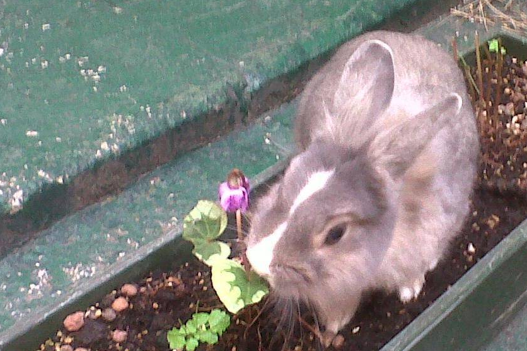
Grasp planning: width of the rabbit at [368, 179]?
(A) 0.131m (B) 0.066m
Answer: A
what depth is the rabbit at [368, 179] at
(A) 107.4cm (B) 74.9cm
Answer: B
